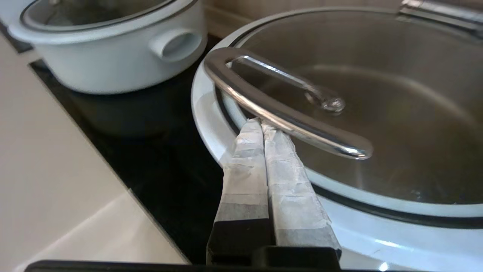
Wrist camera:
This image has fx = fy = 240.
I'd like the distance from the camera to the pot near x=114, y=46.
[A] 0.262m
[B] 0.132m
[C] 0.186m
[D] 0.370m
[D]
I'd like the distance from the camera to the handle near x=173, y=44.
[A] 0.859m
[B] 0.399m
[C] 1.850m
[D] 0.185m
[B]
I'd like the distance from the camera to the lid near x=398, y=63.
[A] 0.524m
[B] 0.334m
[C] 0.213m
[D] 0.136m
[B]
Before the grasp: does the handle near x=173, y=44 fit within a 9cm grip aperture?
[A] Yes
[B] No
[A]
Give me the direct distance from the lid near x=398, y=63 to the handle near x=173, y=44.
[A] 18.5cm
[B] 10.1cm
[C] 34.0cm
[C]
